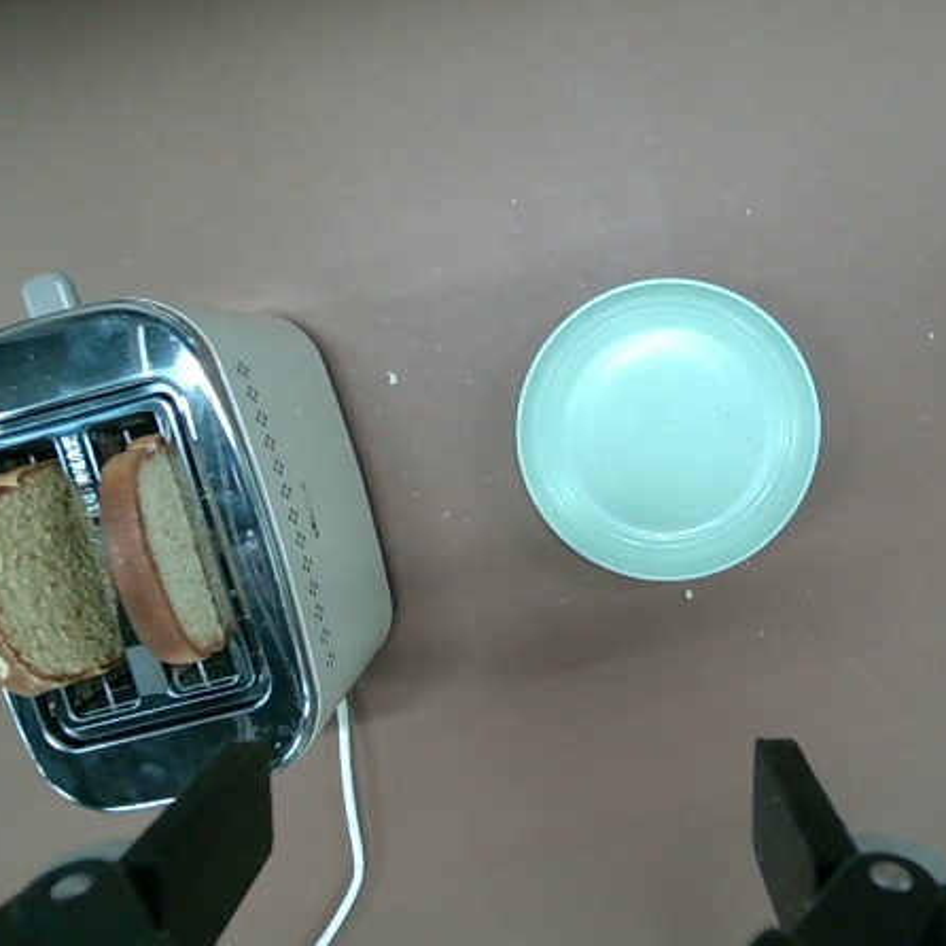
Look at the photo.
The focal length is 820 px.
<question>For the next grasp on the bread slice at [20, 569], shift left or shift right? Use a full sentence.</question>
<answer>To center on the bread slice at [20, 569], the arm must translate left.</answer>
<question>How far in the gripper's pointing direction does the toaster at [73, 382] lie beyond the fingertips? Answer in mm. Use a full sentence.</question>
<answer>Along the tool axis, the toaster at [73, 382] sits beyond the tool tip by 230 millimetres.</answer>
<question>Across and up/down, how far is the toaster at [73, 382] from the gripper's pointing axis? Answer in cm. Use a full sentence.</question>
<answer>The alignment correction needed for the toaster at [73, 382] in the tool frame is 22.5 centimetres to the left and 7.2 centimetres up.</answer>
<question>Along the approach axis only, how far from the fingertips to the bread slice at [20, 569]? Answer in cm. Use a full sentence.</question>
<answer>Along the gripper's pointing direction, the bread slice at [20, 569] lies ahead of the fingertips by 21.1 centimetres.</answer>
